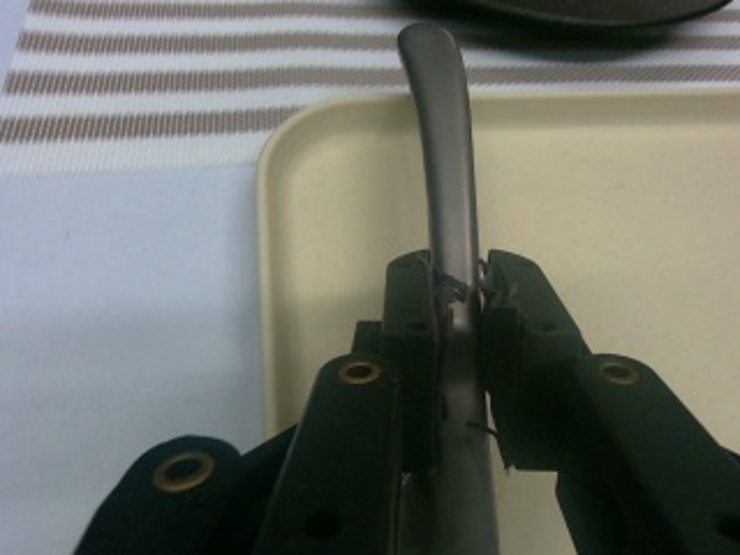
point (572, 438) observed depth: 7 cm
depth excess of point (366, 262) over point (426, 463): 6 cm
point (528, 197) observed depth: 16 cm
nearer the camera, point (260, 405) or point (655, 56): point (260, 405)
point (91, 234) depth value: 15 cm
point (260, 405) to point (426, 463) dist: 6 cm
